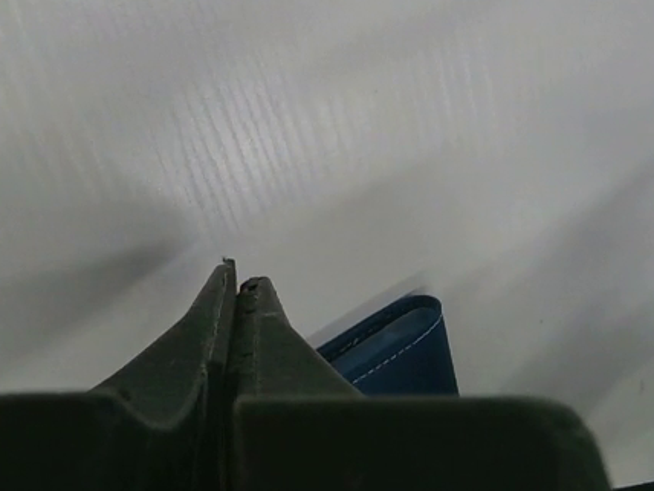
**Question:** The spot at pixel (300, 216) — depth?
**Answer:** 18.2 cm from the camera.

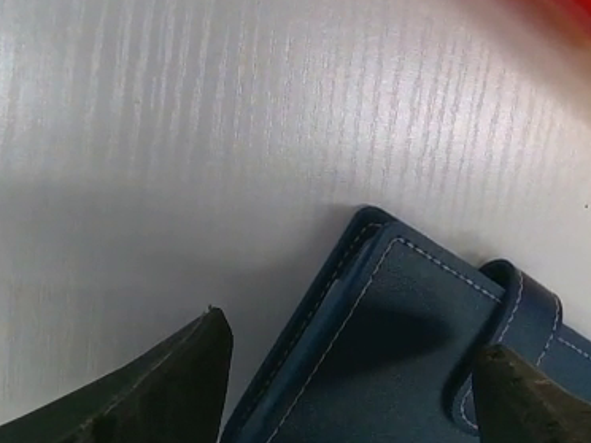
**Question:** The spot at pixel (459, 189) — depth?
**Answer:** 16.5 cm from the camera.

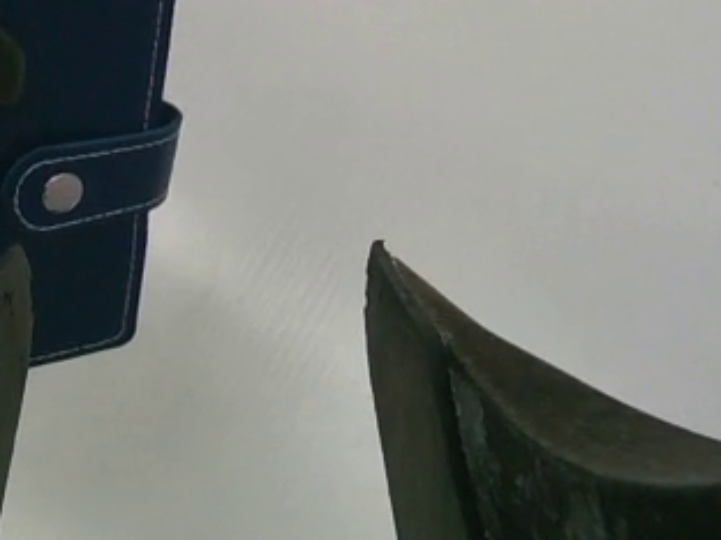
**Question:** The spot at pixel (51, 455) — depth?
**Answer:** 40.6 cm from the camera.

